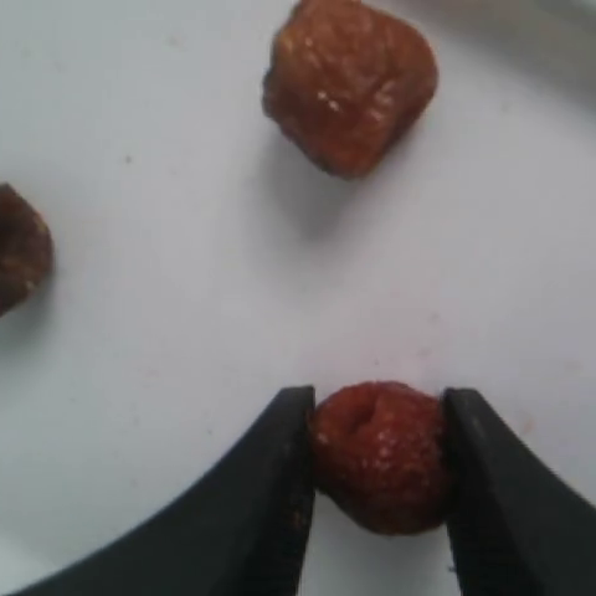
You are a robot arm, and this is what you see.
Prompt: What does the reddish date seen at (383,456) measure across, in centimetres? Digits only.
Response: 2.2

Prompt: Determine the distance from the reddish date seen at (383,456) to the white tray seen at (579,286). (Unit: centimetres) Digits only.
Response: 4.6

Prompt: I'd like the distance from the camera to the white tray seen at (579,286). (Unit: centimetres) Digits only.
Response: 11.0

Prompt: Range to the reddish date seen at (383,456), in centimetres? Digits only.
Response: 9.8

